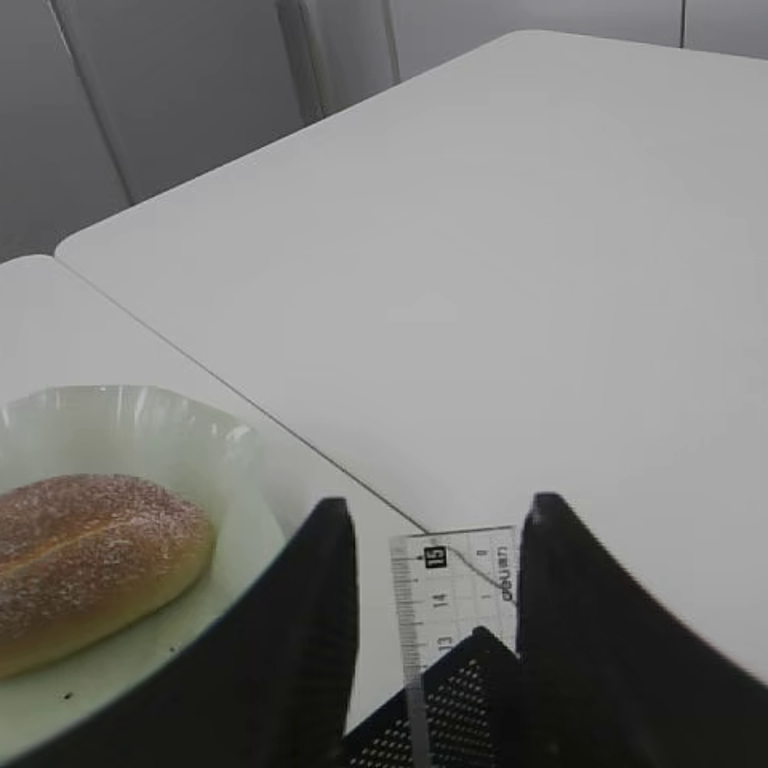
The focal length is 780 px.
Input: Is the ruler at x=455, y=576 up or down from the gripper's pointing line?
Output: It's down in the gripper's frame.
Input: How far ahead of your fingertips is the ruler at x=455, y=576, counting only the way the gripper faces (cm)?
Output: Around 4.2 cm forward.
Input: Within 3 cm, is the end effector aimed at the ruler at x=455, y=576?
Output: No.
